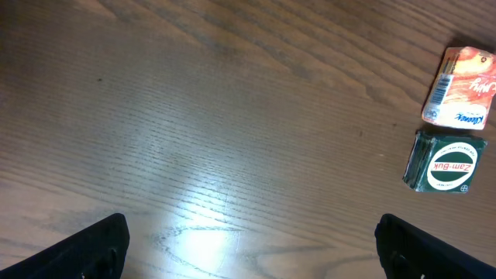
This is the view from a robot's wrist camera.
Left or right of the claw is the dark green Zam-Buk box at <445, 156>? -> right
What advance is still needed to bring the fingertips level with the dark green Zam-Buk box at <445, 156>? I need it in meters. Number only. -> 0.154
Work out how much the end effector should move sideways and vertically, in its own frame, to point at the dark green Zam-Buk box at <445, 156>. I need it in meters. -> 0.202 to the right, 0.056 down
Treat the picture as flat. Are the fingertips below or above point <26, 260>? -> above
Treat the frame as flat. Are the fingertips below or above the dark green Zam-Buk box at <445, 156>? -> below
